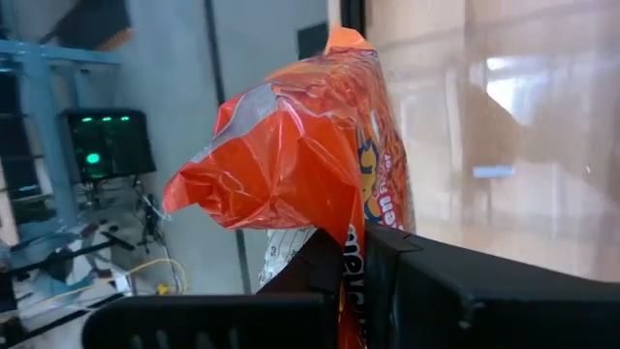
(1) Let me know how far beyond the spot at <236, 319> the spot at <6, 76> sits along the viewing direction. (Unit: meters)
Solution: 1.93 m
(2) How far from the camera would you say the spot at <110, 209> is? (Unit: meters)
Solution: 2.25 m
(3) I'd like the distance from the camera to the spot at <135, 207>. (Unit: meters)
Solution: 2.21 m
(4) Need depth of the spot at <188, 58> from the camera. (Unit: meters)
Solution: 1.88 m
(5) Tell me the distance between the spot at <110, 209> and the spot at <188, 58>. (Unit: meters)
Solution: 1.24 m
